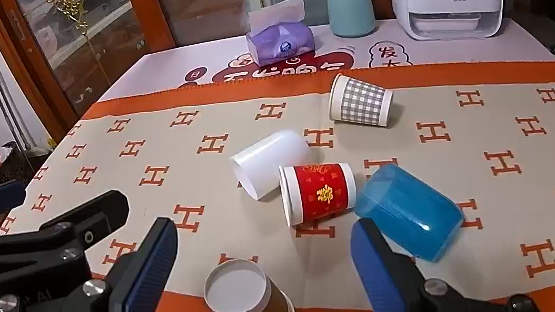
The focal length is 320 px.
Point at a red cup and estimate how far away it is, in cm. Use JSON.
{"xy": [314, 192], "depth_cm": 32.8}
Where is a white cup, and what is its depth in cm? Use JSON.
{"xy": [258, 164], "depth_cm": 38.4}
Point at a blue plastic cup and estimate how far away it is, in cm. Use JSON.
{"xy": [416, 216], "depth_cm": 27.7}
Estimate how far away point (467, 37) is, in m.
0.597
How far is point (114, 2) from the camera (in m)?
0.941
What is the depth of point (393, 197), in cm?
29.7
